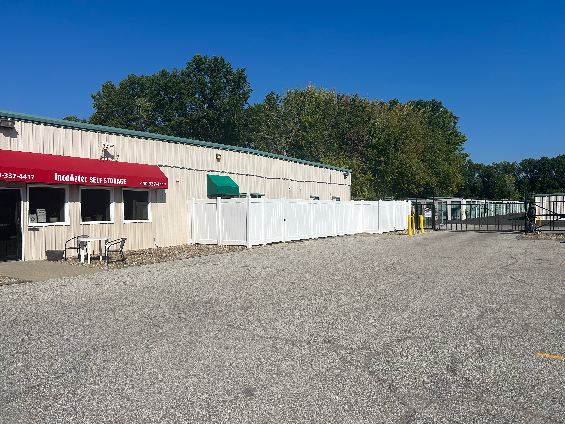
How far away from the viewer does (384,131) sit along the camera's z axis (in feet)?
162

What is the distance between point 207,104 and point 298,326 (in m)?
49.3

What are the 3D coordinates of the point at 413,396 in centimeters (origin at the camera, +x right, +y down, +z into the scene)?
(118, 167, 368)

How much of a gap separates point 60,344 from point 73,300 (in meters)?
2.73

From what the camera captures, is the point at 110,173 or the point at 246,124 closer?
the point at 110,173

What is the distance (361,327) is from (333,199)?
78.5ft

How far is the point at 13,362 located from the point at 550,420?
211 inches

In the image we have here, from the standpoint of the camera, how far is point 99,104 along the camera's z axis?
5372 centimetres

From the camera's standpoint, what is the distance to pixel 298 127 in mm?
45781

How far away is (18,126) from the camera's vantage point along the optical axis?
12.6 meters

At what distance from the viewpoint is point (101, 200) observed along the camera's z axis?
14953mm

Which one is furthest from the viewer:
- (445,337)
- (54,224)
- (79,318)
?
(54,224)

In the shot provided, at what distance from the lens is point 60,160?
1313cm

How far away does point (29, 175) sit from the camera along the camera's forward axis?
39.1 feet

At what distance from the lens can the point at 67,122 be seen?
537 inches

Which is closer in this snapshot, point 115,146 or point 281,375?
point 281,375

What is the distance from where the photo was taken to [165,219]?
17.1m

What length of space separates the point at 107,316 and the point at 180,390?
324cm

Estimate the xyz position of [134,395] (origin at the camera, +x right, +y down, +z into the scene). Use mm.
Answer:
(-1361, 1688, 3742)

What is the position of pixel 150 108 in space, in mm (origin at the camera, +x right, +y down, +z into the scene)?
(-16388, -12899, 50625)

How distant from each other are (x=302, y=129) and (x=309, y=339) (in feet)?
137

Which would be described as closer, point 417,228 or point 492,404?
point 492,404

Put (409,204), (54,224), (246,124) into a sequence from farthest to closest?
(246,124)
(409,204)
(54,224)
